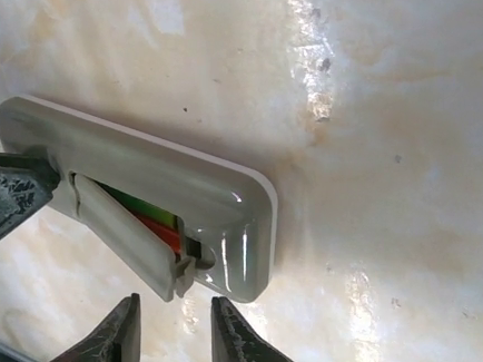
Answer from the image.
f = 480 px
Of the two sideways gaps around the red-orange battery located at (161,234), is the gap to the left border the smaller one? yes
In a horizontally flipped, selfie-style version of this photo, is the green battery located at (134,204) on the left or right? right
